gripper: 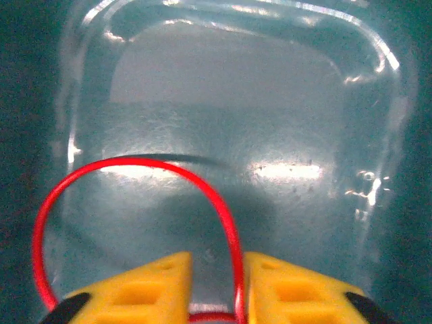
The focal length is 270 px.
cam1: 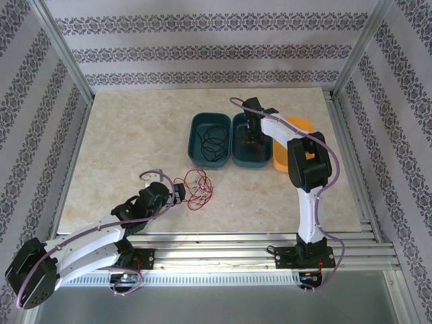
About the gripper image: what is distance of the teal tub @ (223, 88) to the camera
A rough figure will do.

The camera depth at the teal tub @ (223, 88) is 4 in.

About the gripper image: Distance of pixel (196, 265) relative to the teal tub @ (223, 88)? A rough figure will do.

Straight-line distance, the teal tub @ (223, 88) to pixel (196, 265): 3 in.

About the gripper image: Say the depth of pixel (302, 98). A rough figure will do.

Pixel (302, 98) appears at a camera distance of 4 in.

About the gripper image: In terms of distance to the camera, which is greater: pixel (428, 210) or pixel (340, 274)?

Of the two, pixel (428, 210) and pixel (340, 274), the farther is pixel (340, 274).

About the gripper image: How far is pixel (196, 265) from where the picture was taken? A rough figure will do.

From the lens, pixel (196, 265) is about 4 in away.

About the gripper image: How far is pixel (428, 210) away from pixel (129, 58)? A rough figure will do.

The actual distance between pixel (428, 210) and pixel (129, 58) is close to 5 in.

